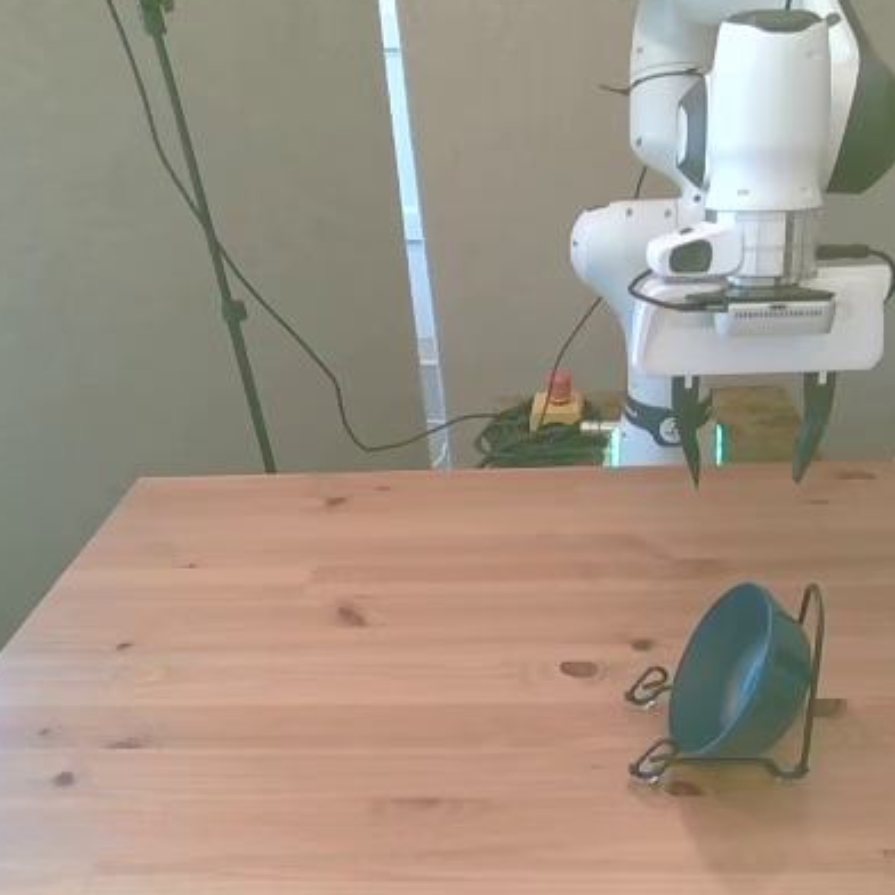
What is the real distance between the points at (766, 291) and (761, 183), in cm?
8.1
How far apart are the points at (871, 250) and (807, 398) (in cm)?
12.1
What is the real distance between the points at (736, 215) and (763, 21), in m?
0.125
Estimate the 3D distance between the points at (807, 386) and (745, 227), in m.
0.145
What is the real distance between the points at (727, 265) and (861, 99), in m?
0.177
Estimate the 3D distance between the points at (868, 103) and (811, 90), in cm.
10.6
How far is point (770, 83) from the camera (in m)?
0.610
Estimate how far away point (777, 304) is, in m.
0.698
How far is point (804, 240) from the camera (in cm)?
65.7
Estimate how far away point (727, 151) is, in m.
0.641
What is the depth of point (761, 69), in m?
0.610
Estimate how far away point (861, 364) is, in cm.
71.4
